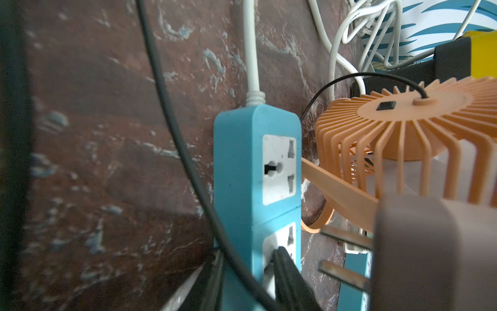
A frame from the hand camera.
What left-right shift would put the TCP in line with the blue power strip seen at (257, 133)? Use m.
Answer: 0.005 metres to the right
How far to go forward till I'm level with the blue power strip seen at (257, 133)?
[A] 0.071 metres [B] 0.017 metres [C] 0.147 metres [D] 0.035 metres
Answer: [B]
